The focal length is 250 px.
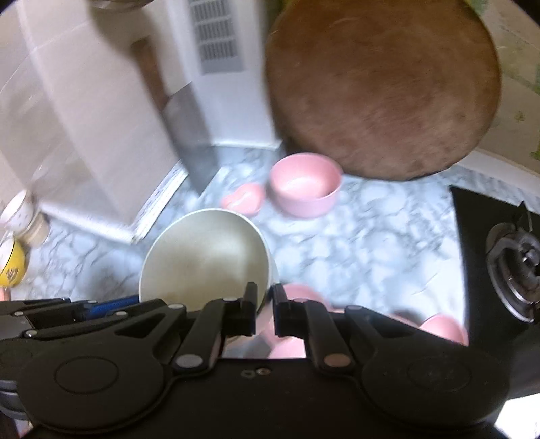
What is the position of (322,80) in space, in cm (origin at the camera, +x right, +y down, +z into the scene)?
(8.2, -21.2, 30.6)

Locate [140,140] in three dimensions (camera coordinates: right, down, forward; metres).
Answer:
(-0.181, -0.130, 0.319)

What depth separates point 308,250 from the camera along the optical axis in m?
0.365

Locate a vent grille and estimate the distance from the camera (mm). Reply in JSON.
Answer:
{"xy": [219, 37], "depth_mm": 299}

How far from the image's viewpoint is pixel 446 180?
1.379 ft

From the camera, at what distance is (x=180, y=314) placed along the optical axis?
86 mm

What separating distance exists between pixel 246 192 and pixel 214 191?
0.074 metres

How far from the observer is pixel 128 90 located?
0.266 meters

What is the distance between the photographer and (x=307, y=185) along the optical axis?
1.424 feet

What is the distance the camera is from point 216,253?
203 millimetres

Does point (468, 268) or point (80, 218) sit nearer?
point (468, 268)

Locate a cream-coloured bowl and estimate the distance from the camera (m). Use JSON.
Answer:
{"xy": [203, 260], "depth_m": 0.202}

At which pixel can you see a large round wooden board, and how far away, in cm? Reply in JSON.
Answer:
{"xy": [381, 91], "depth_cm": 29.4}

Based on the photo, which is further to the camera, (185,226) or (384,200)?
(384,200)

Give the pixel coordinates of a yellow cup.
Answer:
[10, 267]

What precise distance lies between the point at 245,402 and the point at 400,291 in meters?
0.327

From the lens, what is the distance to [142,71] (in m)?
0.266

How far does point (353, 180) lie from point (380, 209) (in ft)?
0.271

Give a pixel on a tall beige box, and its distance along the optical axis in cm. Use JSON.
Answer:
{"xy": [88, 135], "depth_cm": 23.1}

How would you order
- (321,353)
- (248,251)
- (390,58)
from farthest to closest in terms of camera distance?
1. (390,58)
2. (248,251)
3. (321,353)

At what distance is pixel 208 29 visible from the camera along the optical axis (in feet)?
0.950

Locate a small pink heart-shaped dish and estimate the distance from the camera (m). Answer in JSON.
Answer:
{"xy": [245, 199], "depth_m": 0.428}

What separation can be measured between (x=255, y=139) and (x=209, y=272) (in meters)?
0.320
